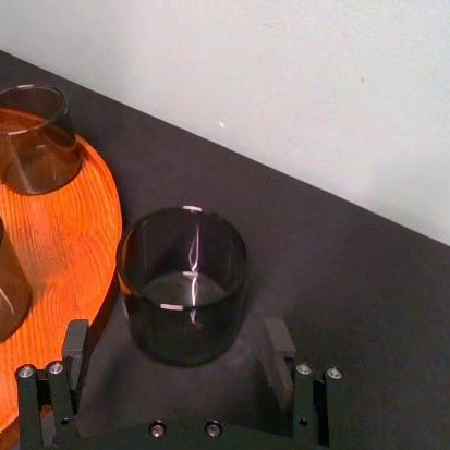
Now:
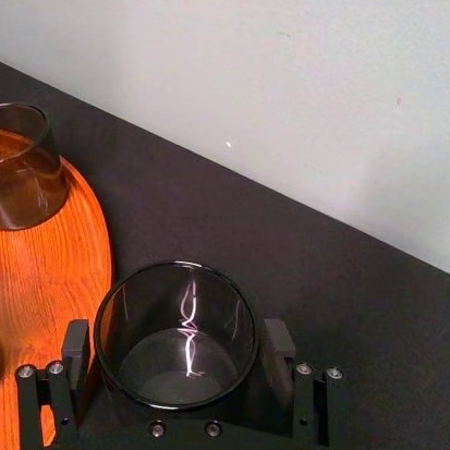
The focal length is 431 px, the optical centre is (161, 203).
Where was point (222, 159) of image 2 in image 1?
[217, 138]
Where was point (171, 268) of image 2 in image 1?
[173, 211]
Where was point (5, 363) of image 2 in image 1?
[33, 296]
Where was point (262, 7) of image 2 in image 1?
[249, 2]
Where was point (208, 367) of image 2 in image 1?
[204, 299]
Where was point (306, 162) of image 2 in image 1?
[289, 138]
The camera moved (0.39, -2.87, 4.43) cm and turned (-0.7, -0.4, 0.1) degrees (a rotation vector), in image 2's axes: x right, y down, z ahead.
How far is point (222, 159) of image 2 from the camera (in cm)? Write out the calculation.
Same point in image 1: (217, 138)
Lens distortion: small
With the camera's turn undone = (217, 138) rotated by (0.7, 0.4, -0.1) degrees = (220, 132)
Disparity in y = 132 - 159 = -27 px
Pixels from centre = 132 - 203 = -71 px
Depth = (focal length * move down - pixels from centre * move ahead) / disparity = (431 * (-2.87) - (-71) * 4.43) / (-27) = (-1236.97 - (-314.53)) / (-27) = -922.44 / (-27) = 34.2 cm
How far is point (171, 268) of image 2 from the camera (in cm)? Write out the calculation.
Same point in image 1: (173, 211)
Lens distortion: small
With the camera's turn undone = (173, 211) rotated by (0.7, 0.4, -0.1) degrees = (176, 206)
Disparity in y = 206 - 268 = -62 px
Pixels from centre = 206 - 203 = 3 px
Depth = (focal length * move down - pixels from centre * move ahead) / disparity = (431 * (-2.87) - 3 * 4.43) / (-62) = (-1236.97 - 13.29) / (-62) = -1250.26 / (-62) = 20.2 cm
